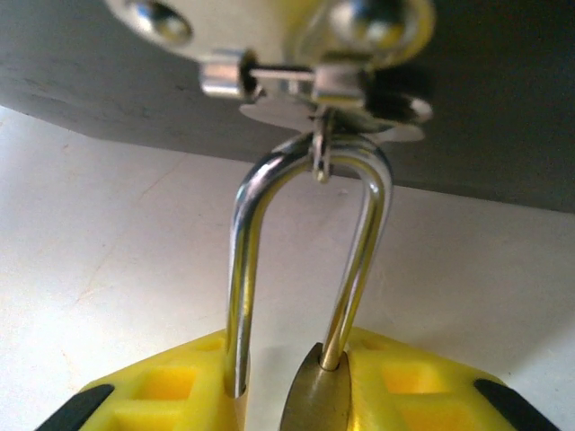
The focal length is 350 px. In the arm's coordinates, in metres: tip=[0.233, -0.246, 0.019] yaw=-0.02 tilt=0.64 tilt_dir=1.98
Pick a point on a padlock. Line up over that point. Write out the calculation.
Padlock: at (316, 399)
Going straight down, the gripper lands at: (301, 340)
Offset right in the picture ≈ 0.010 m
Offset up in the picture ≈ -0.007 m
Picture right, in the arm's axes = (cos(yaw), sin(yaw)) = (cos(-0.02), sin(-0.02)) = (1.000, -0.020)
Picture up, in the arm's axes = (-sin(yaw), cos(yaw)) = (0.020, 1.000)
Move = offset right × picture right + offset up × picture up = 0.010 × (1.000, -0.020) + (-0.007) × (0.020, 1.000) = (0.010, -0.007) m
Target = tip + move = (0.233, -0.246) + (0.010, -0.007) = (0.243, -0.253) m
Distance to move = √(0.010² + (-0.007)²) = 0.012 m
Lined up to begin with (within 0.02 m)? 0.012 < 0.02, so yes
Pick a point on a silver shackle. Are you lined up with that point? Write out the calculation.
Silver shackle: at (241, 270)
Going straight down, the gripper lands at: (301, 340)
Offset right in the picture ≈ 0.003 m
Offset up in the picture ≈ 0.021 m
Picture right, in the arm's axes = (cos(yaw), sin(yaw)) = (cos(-0.02), sin(-0.02)) = (1.000, -0.020)
Picture up, in the arm's axes = (-sin(yaw), cos(yaw)) = (0.020, 1.000)
Move = offset right × picture right + offset up × picture up = 0.003 × (1.000, -0.020) + 0.021 × (0.020, 1.000) = (0.003, 0.021) m
Target = tip + move = (0.233, -0.246) + (0.003, 0.021) = (0.236, -0.225) m
Distance to move = √(0.003² + 0.021²) = 0.021 m
Lined up (within 0.02 m)? 0.021 ≥ 0.02, so no
